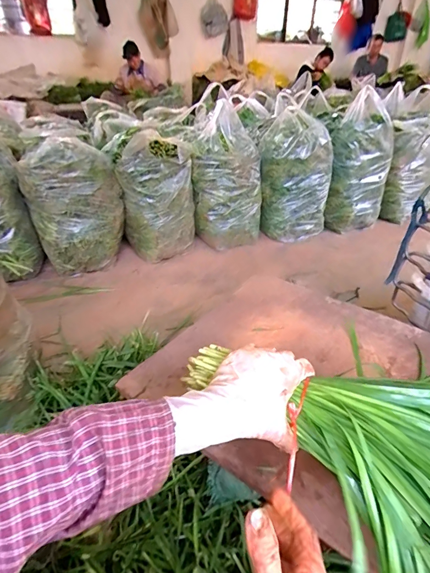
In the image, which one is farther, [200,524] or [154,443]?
[200,524]

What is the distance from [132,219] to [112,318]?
0.407 m

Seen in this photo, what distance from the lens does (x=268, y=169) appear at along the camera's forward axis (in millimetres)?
1563

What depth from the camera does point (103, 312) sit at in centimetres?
136.1

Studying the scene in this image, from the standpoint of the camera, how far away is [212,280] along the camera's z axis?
4.737 ft

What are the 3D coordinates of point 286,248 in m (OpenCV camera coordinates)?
(0.349, -0.183, 1.725)

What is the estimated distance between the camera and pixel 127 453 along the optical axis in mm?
280

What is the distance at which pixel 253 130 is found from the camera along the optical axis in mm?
1644

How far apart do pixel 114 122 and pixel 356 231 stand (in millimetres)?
1282

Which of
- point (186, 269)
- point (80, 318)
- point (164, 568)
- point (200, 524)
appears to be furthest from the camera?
point (186, 269)

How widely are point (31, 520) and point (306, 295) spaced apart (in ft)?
1.922

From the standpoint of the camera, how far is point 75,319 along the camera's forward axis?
1.343 metres

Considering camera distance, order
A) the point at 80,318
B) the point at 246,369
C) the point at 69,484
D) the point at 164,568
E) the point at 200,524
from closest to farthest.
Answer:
the point at 69,484 → the point at 246,369 → the point at 164,568 → the point at 200,524 → the point at 80,318

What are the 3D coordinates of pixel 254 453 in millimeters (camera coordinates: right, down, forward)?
(48, 202, 429)

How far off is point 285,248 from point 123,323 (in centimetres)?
84.2

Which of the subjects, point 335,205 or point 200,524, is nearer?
point 200,524

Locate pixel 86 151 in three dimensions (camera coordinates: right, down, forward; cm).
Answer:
(-47.1, -49.3, 129.3)

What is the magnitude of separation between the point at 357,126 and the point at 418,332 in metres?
1.253

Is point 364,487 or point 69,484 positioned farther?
point 364,487

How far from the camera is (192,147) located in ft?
4.582

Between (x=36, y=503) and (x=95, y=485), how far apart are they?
0.043 metres

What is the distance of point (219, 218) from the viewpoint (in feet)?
5.122

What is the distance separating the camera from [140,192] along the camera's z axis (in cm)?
139.8
